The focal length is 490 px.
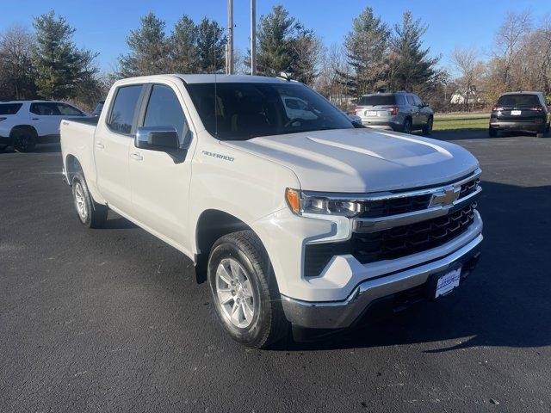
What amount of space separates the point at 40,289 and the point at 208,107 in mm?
2316

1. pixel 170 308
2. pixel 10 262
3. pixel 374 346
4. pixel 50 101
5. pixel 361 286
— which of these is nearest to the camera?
pixel 361 286

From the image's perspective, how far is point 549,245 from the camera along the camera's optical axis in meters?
5.57

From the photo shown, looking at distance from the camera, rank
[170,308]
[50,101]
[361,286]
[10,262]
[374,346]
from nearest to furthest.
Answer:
[361,286] → [374,346] → [170,308] → [10,262] → [50,101]

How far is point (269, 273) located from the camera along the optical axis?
304cm

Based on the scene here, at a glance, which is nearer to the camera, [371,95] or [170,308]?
[170,308]

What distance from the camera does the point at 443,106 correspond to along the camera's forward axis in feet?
176

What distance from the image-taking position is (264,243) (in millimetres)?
3006

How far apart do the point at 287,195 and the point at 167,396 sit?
141cm

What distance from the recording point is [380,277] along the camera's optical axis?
9.48 ft

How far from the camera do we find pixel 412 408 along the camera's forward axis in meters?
2.81

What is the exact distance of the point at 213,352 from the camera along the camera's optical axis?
3.43 meters

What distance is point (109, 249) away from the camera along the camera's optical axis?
569 cm

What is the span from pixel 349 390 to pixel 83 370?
5.67 feet

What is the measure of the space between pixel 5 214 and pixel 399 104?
13.8 meters

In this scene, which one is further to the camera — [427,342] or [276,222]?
[427,342]

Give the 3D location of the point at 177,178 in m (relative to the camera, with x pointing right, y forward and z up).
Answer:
(-0.77, 3.87, 0.22)

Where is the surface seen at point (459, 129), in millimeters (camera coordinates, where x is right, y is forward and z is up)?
(8927, 23828, 3742)

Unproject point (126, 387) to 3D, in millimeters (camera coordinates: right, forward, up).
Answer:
(-922, 3027, -1118)

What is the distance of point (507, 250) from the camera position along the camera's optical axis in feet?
17.8

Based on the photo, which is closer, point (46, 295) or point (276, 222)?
point (276, 222)

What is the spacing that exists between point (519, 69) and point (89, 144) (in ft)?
167

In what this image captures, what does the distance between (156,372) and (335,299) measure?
1.30 metres
